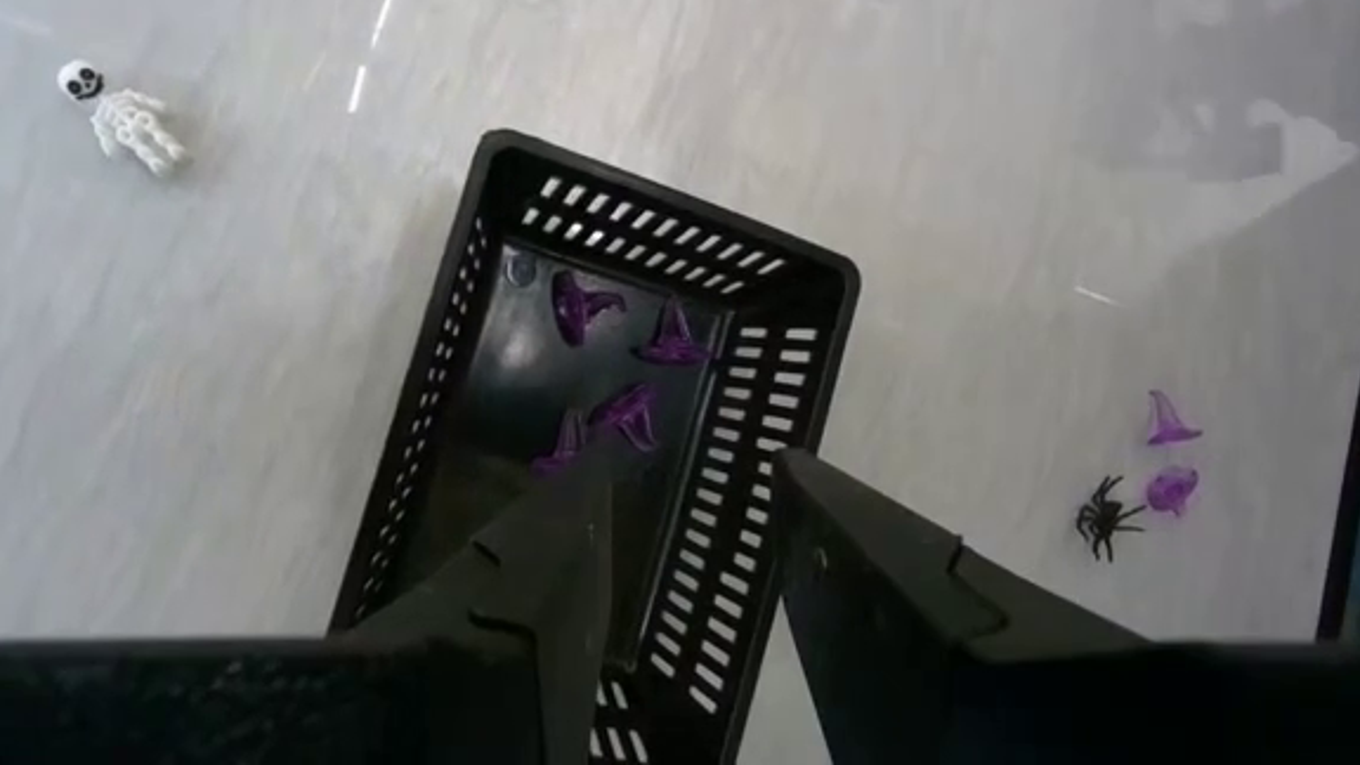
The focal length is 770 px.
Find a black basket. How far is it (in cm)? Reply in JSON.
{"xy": [558, 213], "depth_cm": 22.0}
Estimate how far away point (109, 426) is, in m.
0.212
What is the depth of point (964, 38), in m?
0.292
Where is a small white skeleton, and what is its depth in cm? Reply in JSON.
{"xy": [128, 126], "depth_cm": 20.4}
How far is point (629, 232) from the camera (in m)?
0.222
